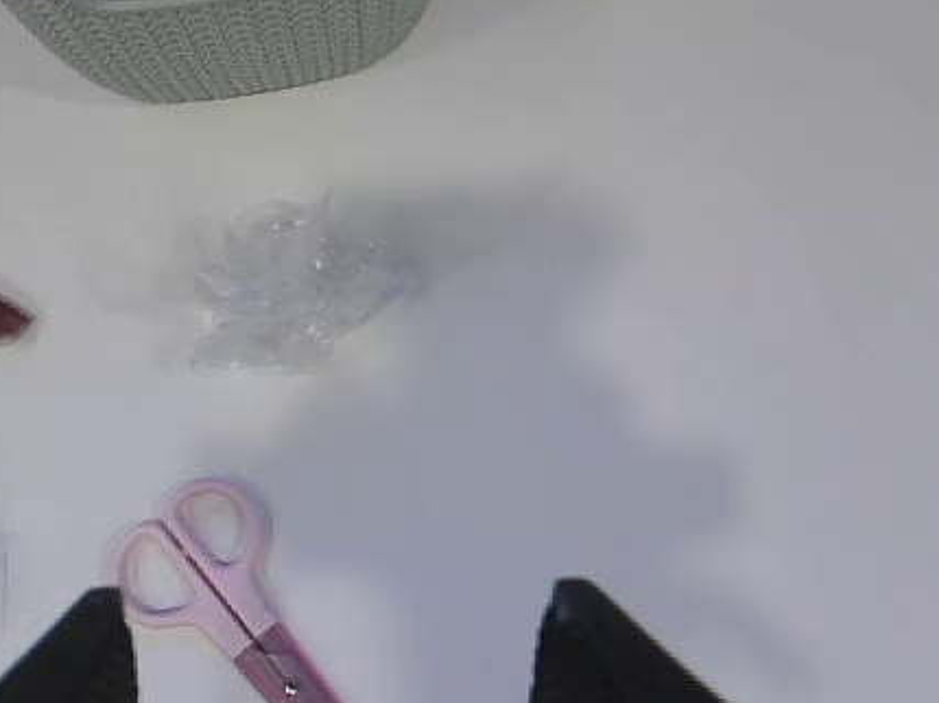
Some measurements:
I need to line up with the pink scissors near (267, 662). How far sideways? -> 1.6cm to the left
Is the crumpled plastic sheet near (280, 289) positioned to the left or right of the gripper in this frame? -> left
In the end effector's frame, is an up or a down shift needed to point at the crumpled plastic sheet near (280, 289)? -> down
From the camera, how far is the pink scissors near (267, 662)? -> 33.3cm
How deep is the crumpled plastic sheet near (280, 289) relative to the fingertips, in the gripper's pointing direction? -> 25.2cm
